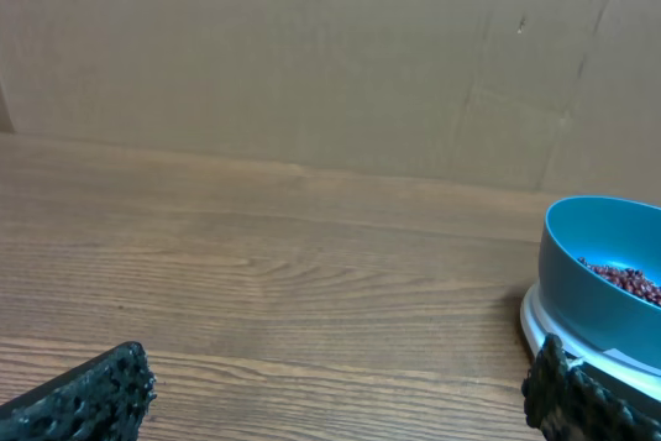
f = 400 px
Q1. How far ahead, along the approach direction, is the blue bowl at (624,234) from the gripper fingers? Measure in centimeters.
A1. Around 25.2 cm.

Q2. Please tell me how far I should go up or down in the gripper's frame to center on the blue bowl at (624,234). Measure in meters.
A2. 0.097 m down.

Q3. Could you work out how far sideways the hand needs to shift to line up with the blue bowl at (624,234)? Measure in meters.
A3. 0.253 m to the right.

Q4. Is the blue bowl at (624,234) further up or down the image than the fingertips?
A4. Up.

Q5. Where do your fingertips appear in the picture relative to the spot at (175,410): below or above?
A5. Above.

